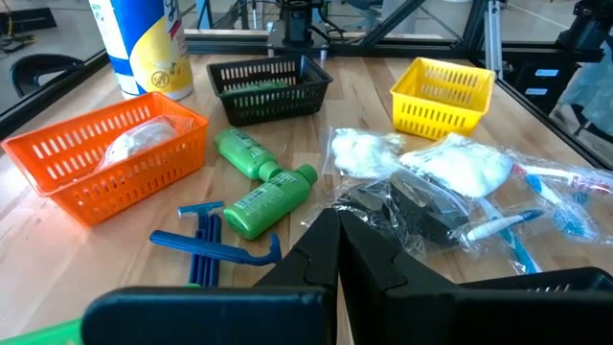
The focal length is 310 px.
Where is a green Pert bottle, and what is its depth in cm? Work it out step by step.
Location: (278, 196)
Edges: (263, 183), (284, 214)
Size in the image = √((284 - 263)² + (214 - 183)²) = 37 px
Actual size ≈ 3.6 cm
Depth = focal length × actual size / size in the image = 310 × 3.6 / 37 = 30.2 cm
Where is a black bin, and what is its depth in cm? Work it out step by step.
Location: (254, 106)
Edges: (217, 95), (328, 83)
Size in the image = √((328 - 217)² + (95 - 83)²) = 112 px
Actual size ≈ 14.6 cm
Depth = focal length × actual size / size in the image = 310 × 14.6 / 112 = 40.4 cm
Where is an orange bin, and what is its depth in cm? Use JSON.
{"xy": [56, 153], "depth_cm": 31.4}
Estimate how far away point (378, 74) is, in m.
0.59
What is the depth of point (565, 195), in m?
0.29
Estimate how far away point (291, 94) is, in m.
0.42
